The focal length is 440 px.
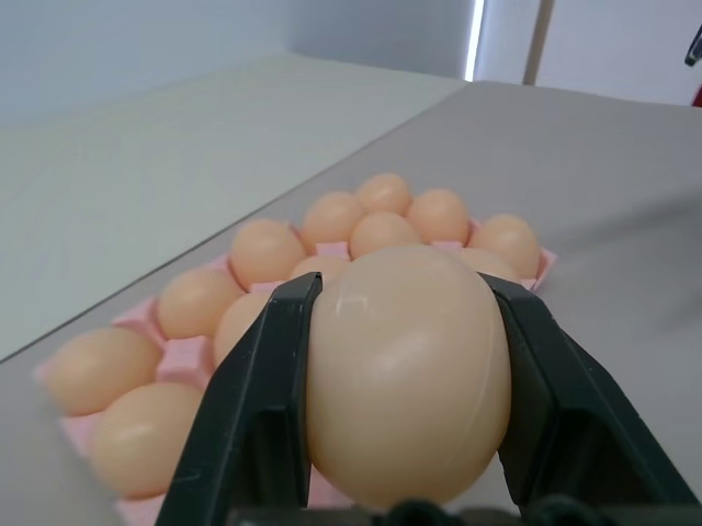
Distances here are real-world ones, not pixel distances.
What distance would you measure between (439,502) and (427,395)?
0.019 metres

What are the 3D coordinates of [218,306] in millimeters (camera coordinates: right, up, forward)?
(-57, -18, 187)

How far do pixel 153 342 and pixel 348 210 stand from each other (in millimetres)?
123

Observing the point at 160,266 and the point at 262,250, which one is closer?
the point at 262,250

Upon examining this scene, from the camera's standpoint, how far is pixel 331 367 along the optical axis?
69 millimetres

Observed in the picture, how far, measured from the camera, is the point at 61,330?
0.756 feet

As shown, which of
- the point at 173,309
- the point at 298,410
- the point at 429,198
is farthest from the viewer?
the point at 429,198

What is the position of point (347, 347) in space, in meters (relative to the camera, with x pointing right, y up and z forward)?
(-0.001, -0.013, 0.070)

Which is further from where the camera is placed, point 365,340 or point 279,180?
point 279,180

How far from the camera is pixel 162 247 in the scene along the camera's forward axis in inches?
11.70

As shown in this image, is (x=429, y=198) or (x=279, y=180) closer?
(x=429, y=198)

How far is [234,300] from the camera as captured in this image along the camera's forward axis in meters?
0.193

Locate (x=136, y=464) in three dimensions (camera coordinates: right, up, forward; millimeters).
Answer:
(-68, -63, 135)

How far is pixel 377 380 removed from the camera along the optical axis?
6.6 centimetres

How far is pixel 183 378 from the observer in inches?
6.54

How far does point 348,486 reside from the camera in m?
0.068

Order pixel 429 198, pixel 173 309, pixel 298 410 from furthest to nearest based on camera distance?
pixel 429 198 > pixel 173 309 > pixel 298 410

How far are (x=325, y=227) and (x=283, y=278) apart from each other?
4.6 cm

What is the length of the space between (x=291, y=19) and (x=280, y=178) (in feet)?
1.908

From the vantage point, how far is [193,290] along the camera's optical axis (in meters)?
0.189

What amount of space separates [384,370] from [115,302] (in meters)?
0.230

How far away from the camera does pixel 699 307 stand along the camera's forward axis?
24.0cm

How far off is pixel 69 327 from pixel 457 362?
23.8 cm
